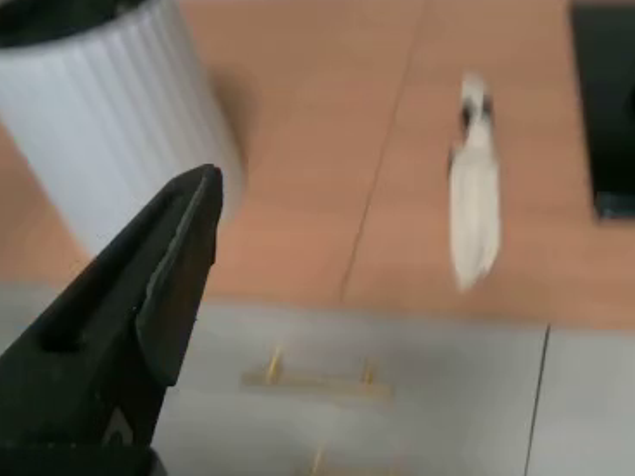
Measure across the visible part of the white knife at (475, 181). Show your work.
Real size ≈ 4.6 cm
Edges: (449, 181), (499, 181)
Apparent size = 499 - 449 = 50 px
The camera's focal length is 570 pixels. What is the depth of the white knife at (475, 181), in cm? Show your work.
Depth = focal length × real size / apparent size = 570 × 4.6 / 50 = 52.4 cm
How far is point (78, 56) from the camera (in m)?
0.365
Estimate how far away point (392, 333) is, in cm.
51.0
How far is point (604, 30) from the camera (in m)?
0.678
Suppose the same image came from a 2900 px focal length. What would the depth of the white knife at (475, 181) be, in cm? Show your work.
Depth = focal length × real size / apparent size = 2900 × 4.6 / 50 = 266.8 cm
